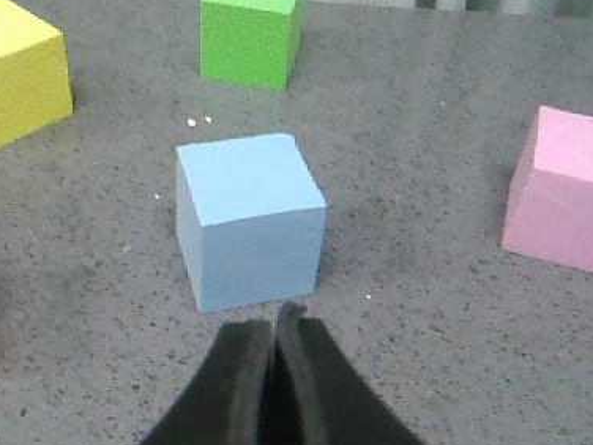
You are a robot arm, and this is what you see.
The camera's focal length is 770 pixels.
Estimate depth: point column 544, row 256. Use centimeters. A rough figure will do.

around 42 cm

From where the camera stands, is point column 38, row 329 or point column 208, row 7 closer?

point column 38, row 329

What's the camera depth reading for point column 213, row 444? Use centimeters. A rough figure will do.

around 8 cm

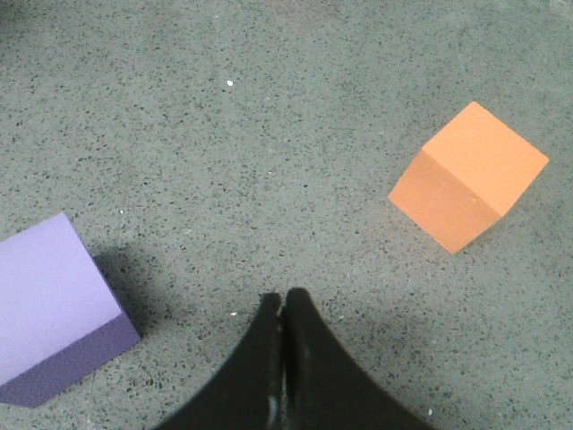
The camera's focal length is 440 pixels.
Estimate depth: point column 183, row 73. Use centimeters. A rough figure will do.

around 34 cm

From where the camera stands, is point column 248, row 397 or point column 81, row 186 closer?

point column 248, row 397

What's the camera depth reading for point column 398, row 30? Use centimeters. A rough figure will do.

around 40 cm

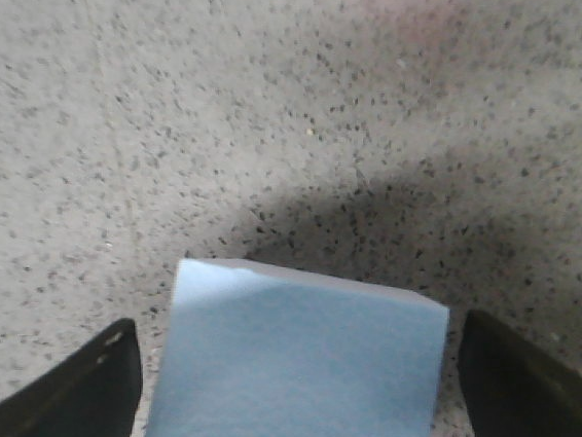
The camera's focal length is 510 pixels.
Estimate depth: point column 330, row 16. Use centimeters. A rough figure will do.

around 18 cm

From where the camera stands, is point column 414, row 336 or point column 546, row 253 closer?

point column 414, row 336

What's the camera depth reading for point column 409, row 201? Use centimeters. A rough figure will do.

around 17 cm

